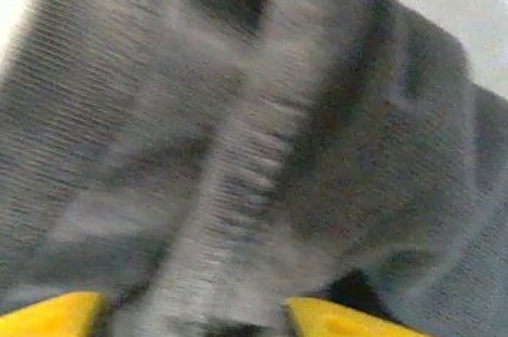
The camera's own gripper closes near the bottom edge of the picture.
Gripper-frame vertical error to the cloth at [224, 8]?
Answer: Up 4.2cm
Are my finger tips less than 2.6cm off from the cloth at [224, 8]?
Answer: No
